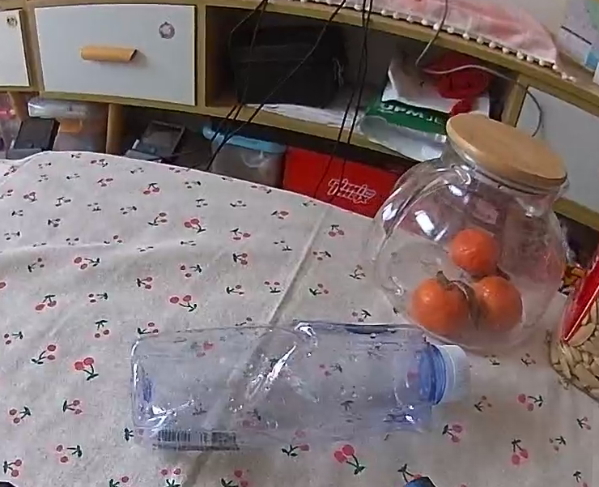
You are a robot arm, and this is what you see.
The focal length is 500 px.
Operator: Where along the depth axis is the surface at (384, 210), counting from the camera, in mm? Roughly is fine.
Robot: about 278 millimeters
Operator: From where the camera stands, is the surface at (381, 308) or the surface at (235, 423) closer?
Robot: the surface at (235, 423)
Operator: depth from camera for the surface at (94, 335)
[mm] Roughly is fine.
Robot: about 285 millimeters
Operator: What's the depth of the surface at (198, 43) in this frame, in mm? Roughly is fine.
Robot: about 848 millimeters
